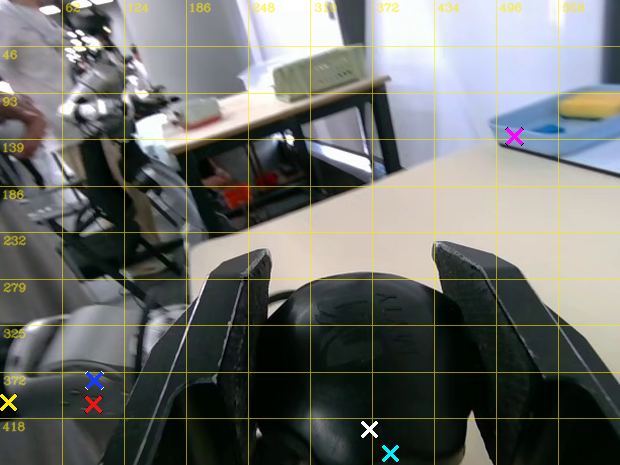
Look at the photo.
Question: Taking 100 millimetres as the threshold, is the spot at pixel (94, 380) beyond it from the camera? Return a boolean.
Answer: True

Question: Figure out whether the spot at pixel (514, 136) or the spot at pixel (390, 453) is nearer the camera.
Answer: The spot at pixel (390, 453).

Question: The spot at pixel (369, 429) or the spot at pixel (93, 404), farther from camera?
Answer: The spot at pixel (93, 404).

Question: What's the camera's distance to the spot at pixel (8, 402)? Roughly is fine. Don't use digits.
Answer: Two hundred forty-two millimetres.

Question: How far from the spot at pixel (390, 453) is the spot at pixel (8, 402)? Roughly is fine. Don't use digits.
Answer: Two hundred seventy-five millimetres.

